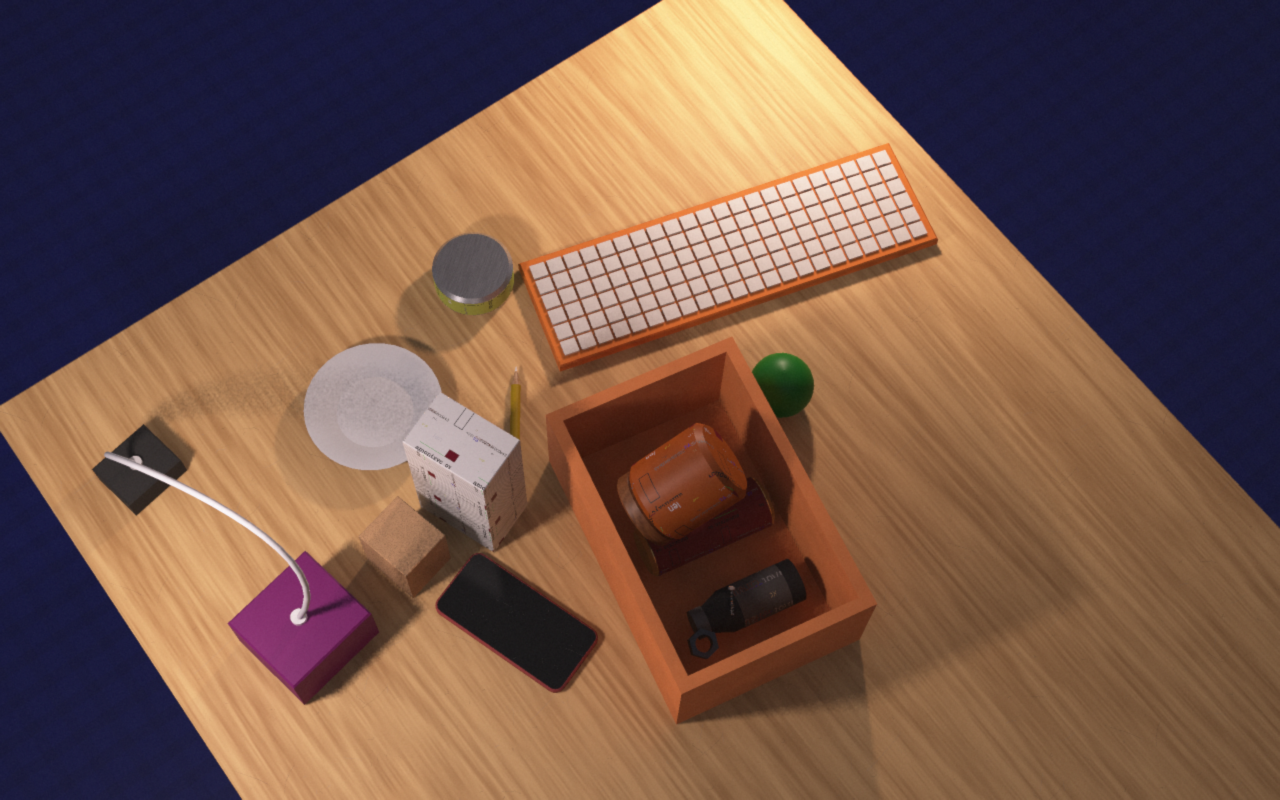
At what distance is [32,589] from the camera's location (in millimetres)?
2605

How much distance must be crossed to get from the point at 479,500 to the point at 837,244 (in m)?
0.513

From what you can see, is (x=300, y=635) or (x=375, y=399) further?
(x=375, y=399)

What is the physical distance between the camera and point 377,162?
291.2 centimetres

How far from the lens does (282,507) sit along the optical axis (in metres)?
1.750

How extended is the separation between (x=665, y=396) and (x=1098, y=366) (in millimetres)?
470

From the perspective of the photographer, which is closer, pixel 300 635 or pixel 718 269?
pixel 300 635

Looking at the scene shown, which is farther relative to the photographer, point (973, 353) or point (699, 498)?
point (973, 353)

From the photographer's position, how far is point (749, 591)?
167.5cm

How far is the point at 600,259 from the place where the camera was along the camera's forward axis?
6.083ft

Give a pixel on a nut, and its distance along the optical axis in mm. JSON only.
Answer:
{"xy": [712, 643], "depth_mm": 1657}

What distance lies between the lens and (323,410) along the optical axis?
1.781 meters

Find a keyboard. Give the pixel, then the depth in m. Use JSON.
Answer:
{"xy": [725, 256], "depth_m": 1.855}

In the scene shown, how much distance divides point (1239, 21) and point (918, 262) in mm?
1498

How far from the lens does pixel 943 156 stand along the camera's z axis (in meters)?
2.939

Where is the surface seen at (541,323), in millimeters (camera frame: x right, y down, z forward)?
(-104, -80, 1829)

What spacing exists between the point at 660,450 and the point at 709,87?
1.701 feet

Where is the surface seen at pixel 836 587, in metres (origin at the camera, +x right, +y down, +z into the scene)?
(0.188, 0.179, 1.660)

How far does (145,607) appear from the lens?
1.706m
